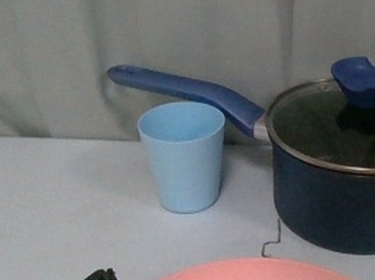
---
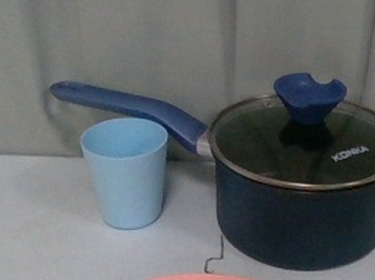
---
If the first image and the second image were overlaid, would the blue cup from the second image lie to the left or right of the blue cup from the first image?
Left
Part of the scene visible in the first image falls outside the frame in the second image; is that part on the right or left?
Left
